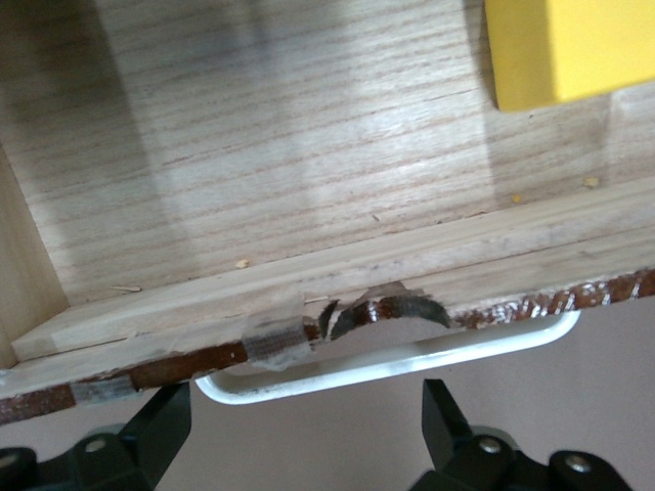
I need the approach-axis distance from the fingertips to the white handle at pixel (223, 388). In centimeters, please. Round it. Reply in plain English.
To be level with the white handle at pixel (223, 388), the gripper must still advance 1 centimeter.

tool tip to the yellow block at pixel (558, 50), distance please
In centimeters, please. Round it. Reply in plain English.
The yellow block at pixel (558, 50) lies roughly 15 centimeters from the fingertips.

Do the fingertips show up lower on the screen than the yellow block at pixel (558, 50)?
Yes.

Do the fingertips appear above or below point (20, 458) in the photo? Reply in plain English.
The fingertips appear above point (20, 458) in the photo.

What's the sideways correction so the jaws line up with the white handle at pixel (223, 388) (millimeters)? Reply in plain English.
With respect to the gripper tips, the lateral displacement of the white handle at pixel (223, 388) is 37 millimeters left.

